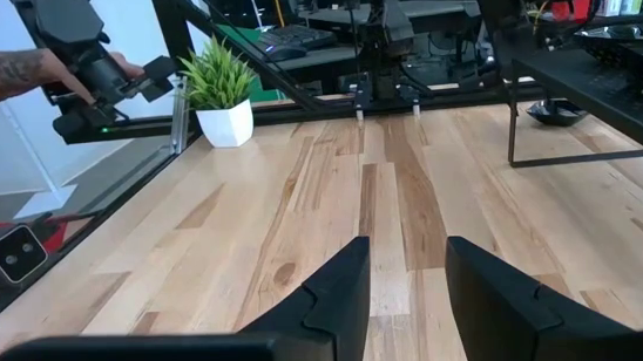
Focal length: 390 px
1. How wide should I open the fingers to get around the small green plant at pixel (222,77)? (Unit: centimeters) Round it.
Close to 10 cm.
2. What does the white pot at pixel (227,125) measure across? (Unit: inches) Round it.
Best guess: 3 in.
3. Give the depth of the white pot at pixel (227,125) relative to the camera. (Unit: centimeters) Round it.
62 cm or so.
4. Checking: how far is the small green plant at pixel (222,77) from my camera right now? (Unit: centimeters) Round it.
58 cm or so.
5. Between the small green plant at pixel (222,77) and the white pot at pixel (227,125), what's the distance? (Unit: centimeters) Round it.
Close to 8 cm.
